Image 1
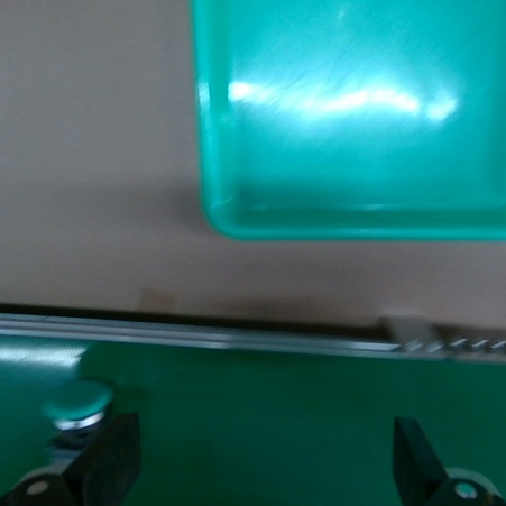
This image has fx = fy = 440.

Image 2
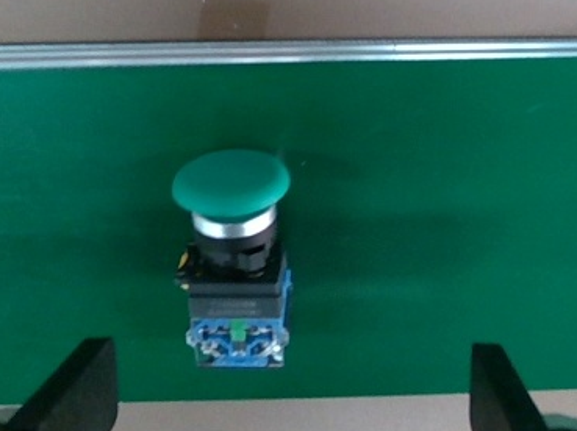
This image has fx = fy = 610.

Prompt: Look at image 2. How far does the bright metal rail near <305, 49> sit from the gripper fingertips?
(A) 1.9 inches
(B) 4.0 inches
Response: B

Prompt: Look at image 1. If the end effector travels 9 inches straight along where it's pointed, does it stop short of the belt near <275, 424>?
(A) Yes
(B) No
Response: B

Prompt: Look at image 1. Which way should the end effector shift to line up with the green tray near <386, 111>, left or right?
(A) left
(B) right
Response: B

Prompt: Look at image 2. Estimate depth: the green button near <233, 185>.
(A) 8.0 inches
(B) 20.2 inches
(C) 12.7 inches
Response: A

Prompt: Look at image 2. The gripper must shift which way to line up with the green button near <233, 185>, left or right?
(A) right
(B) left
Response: B

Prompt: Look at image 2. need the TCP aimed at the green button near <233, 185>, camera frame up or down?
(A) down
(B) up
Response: B

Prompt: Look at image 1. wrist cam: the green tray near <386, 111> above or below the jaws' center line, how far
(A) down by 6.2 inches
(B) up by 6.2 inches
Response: B

